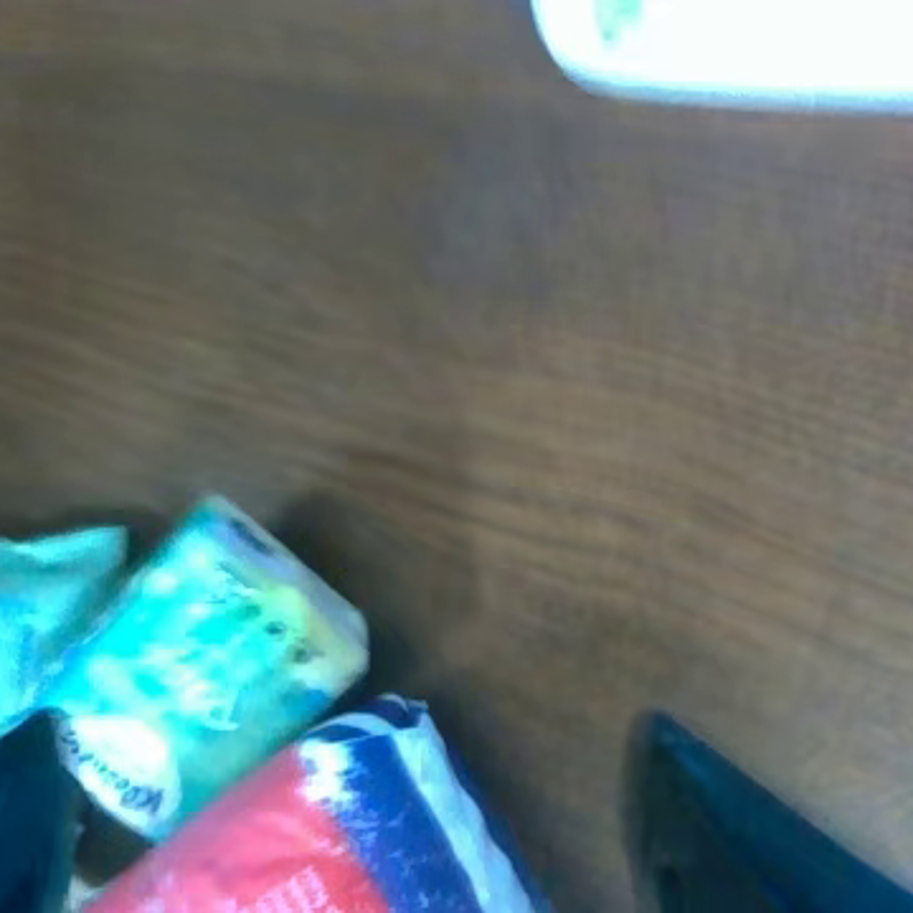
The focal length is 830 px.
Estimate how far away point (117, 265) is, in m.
0.244
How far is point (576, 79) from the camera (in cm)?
19.5
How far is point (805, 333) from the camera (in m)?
0.174
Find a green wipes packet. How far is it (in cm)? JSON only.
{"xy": [226, 650], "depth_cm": 18.5}
